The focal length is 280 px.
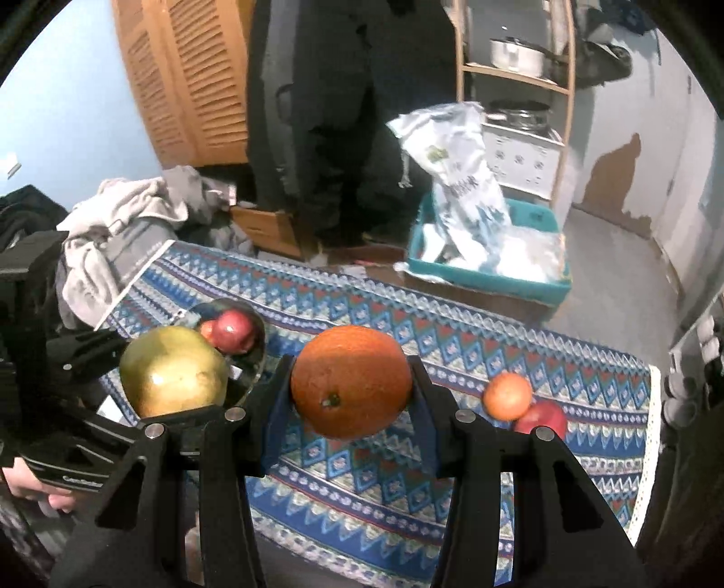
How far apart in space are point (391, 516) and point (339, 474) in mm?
83

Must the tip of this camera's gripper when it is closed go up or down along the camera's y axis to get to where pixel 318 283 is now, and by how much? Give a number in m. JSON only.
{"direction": "up", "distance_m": 0.052}

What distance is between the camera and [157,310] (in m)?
0.520

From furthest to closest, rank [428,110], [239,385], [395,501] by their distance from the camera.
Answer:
[428,110]
[239,385]
[395,501]

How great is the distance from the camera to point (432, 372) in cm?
36.3

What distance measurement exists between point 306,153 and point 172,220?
1.415 ft

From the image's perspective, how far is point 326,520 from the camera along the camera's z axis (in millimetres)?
241

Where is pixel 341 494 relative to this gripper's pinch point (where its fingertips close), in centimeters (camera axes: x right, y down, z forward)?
(-1.1, 20.1, 13.8)

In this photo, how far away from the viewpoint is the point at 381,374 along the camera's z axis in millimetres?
89

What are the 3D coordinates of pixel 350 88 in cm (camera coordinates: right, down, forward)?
(0.1, -40.9, 45.1)

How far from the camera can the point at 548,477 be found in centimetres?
4.4

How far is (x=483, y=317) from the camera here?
0.380 m

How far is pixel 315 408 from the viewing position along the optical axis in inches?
3.45

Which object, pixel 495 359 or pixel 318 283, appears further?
pixel 318 283

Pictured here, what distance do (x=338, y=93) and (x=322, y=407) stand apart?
569 mm

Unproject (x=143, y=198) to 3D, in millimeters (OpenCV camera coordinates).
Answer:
(-568, -258, 581)

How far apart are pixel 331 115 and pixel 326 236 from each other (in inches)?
20.32

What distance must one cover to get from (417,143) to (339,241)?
537 millimetres

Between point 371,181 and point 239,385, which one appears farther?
point 371,181

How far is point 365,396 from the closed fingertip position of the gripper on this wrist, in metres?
0.044

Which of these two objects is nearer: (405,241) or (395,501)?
(395,501)

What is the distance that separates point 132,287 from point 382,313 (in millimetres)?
616

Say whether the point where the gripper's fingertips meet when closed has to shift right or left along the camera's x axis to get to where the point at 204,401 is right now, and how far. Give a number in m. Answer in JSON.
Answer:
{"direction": "left", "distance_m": 0.082}

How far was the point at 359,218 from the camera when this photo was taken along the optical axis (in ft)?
2.444

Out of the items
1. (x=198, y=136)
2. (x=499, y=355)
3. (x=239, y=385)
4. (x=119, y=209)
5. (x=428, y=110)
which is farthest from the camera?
(x=198, y=136)

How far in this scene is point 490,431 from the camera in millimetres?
64

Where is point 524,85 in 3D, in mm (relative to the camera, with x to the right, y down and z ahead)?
(552, -657, 567)
